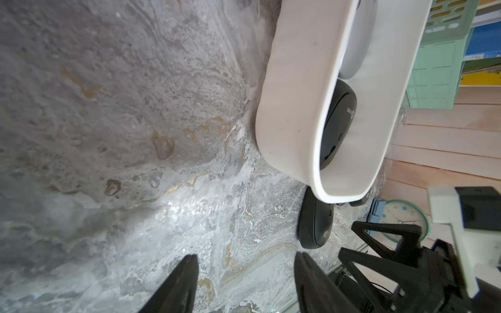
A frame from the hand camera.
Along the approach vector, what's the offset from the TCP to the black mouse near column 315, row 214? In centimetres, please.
10.4
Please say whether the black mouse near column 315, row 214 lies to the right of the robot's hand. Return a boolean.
True
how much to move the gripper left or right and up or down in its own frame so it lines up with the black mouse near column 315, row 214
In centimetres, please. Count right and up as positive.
8.7, -6.8
